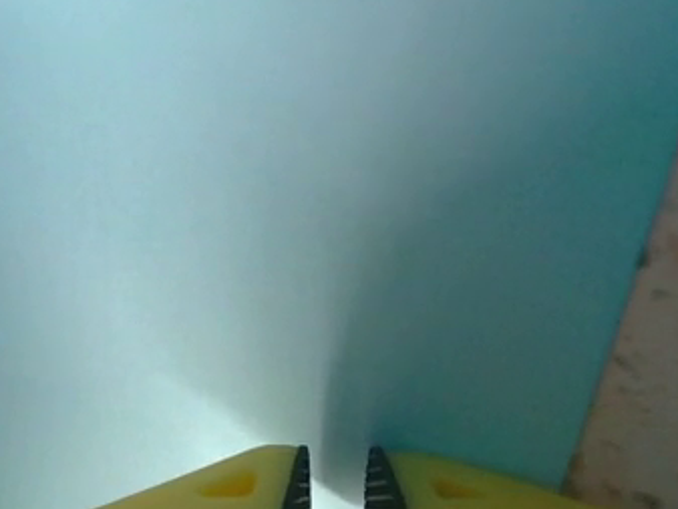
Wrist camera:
What's the along-axis gap between the gripper tips and the sheet at 330,103? 0.7 centimetres.
Looking through the gripper camera, what's the vertical distance between the gripper's aim line and the sheet at 330,103? Up: 4.5 centimetres.
